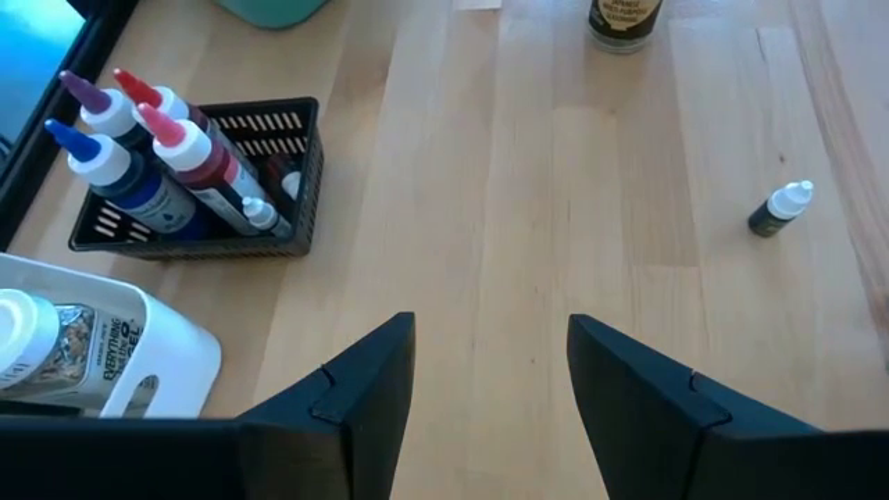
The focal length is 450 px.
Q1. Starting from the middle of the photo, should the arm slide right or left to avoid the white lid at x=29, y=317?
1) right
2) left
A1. 1

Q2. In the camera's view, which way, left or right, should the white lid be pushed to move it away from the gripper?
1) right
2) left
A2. 2

